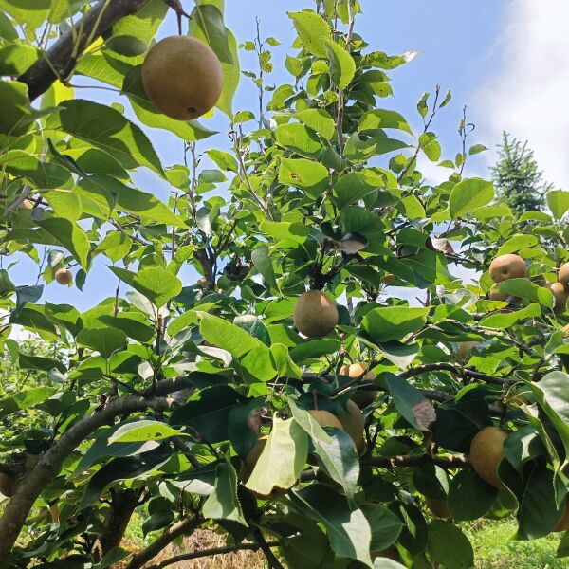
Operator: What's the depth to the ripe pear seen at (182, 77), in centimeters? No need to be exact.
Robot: That's 66cm.
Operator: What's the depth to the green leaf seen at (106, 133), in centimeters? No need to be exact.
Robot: That's 71cm.
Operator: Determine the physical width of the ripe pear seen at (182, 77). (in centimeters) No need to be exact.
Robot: Just about 7cm.
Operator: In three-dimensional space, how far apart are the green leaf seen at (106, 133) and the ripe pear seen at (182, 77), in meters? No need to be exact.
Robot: Looks like 0.10m.
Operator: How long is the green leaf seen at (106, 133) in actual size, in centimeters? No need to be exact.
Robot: I make the green leaf seen at (106, 133) about 11cm.
